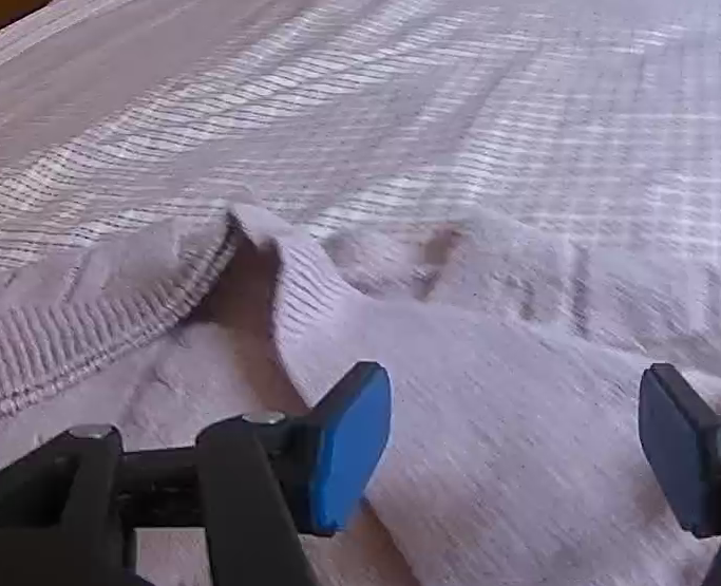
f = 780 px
Of the spot at pixel 184,263 and the sweater located at 514,381, the one sitting further away is the spot at pixel 184,263.
The spot at pixel 456,363 lies at roughly twenty-eight centimetres from the camera.
distance from the sweater located at 514,381 to the spot at pixel 338,259 is roughly twelve centimetres
Measured from the camera, the spot at pixel 338,259 is thirty-six centimetres away.
The spot at pixel 287,67 has a depth from the camera of sixty centimetres.
The distance separating the spot at pixel 333,253 and the spot at pixel 287,67 is roughly twenty-eight centimetres.
The camera sees the spot at pixel 262,283 at a depth of thirty-two centimetres.
distance from the spot at pixel 262,283 to the spot at pixel 184,263 is roughly six centimetres
